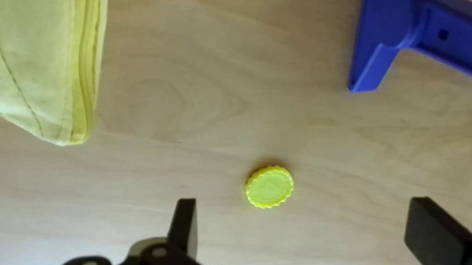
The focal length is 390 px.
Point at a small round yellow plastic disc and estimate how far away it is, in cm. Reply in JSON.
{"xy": [269, 186], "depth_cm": 25.4}
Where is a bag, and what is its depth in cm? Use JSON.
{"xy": [3, 25], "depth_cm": 12.8}
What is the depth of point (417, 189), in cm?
29.9
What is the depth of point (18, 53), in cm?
13.5
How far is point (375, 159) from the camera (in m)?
0.271
